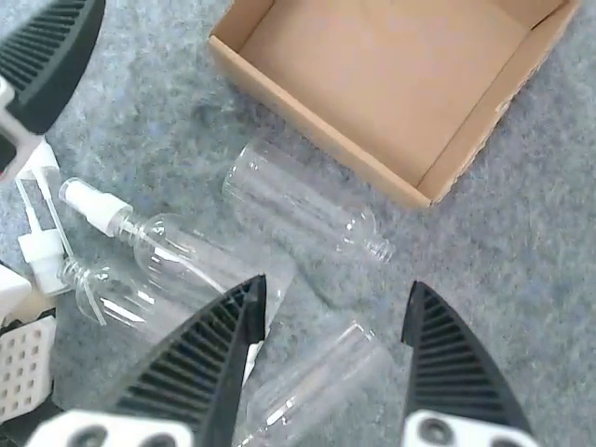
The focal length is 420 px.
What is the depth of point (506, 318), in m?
0.290
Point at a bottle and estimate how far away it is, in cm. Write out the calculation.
Pixel: (274, 195)
Endpoints: (231, 169), (387, 261)
Apparent size = √((387 - 231)² + (261 - 169)²) = 181 px
Actual size ≈ 12.3 cm
Depth = focal length · actual size / apparent size = 420 · 12.3 / 181 = 28.5 cm
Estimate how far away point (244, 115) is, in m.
0.282
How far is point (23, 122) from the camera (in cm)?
15.6
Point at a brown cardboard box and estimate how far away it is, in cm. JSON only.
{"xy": [400, 86], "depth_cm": 28.2}
